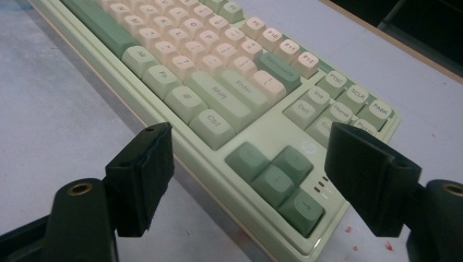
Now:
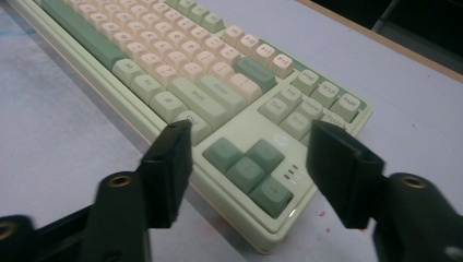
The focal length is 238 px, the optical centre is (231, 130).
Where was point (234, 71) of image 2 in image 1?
[256, 67]
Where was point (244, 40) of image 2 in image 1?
[266, 34]
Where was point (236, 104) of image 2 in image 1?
[261, 104]
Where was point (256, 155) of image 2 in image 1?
[284, 164]
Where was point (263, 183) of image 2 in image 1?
[295, 198]
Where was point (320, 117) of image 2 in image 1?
[349, 123]
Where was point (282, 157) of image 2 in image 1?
[311, 167]
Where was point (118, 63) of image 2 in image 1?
[129, 51]
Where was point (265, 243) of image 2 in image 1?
out of view
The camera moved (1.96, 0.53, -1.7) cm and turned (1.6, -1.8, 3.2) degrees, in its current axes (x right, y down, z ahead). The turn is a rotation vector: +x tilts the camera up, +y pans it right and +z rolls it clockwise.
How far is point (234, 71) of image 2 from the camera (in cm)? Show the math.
Same point in image 1: (256, 67)
Lens distortion: small
With the camera's turn undone = (256, 67) rotated by (-1.6, 1.8, -3.2) degrees = (260, 72)
Shift in x = 260 - 234 = 26 px
Pixels from centre = 260 - 231 = 29 px
Depth = (focal length * move right - pixels from centre * move ahead) / shift = (238 * 1.96 - 29 * (-1.7)) / 26 = (466.48 - (-49.3)) / 26 = 515.78 / 26 = 19.8 cm
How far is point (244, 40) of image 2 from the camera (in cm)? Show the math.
Same point in image 1: (266, 34)
Lens distortion: small
With the camera's turn undone = (266, 34) rotated by (-1.6, 1.8, -3.2) degrees = (268, 39)
Shift in x = 268 - 244 = 24 px
Pixels from centre = 268 - 231 = 37 px
Depth = (focal length * move right - pixels from centre * move ahead) / shift = (238 * 1.96 - 37 * (-1.7)) / 24 = (466.48 - (-62.9)) / 24 = 529.38 / 24 = 22.1 cm
